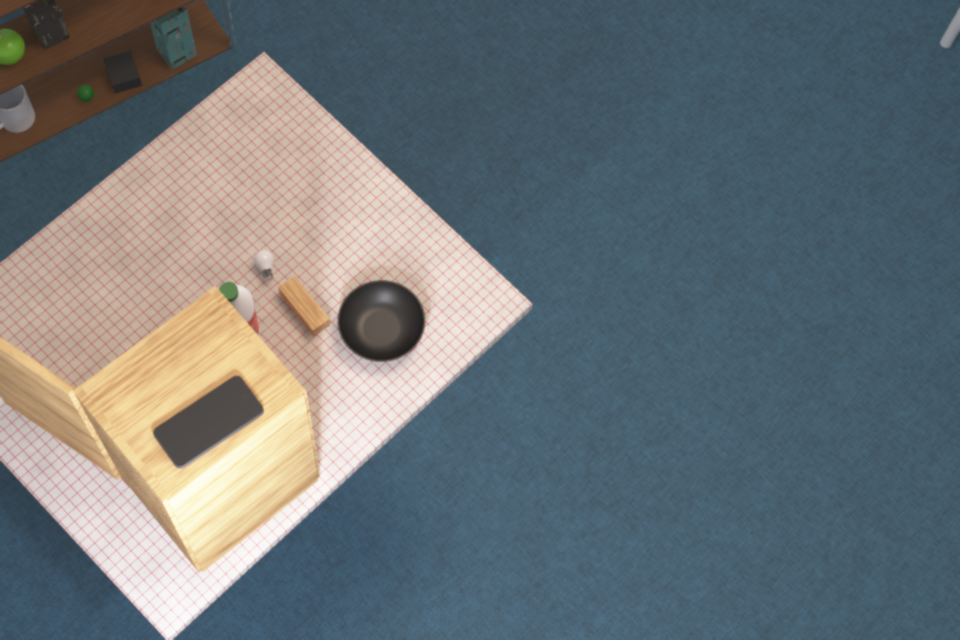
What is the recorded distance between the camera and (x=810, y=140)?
3.99m

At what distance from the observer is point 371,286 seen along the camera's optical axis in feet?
9.16

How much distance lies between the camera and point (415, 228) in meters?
2.87

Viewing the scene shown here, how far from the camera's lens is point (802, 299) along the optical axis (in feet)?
12.58

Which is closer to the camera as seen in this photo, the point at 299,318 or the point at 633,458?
the point at 299,318

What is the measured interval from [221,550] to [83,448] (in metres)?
0.27

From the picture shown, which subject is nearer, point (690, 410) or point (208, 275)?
point (208, 275)

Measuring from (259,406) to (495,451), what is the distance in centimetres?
143.6

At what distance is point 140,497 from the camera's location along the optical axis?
2.60 m

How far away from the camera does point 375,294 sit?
2.80 metres

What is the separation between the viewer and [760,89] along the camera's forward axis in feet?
13.24

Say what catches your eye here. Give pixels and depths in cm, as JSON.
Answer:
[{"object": "bulb", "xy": [264, 264], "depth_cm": 280.1}, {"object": "bowl", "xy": [381, 321], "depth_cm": 279.8}]

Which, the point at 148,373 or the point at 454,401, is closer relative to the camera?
the point at 148,373

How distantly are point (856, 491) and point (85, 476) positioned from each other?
1.78 metres

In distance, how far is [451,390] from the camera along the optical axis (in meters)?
3.71

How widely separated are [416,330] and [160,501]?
65.1 cm

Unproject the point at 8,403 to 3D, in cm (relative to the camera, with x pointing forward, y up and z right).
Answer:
(269.6, -13.6, -77.0)

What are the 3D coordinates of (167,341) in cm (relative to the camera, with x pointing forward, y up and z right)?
(231.9, -3.0, -43.9)
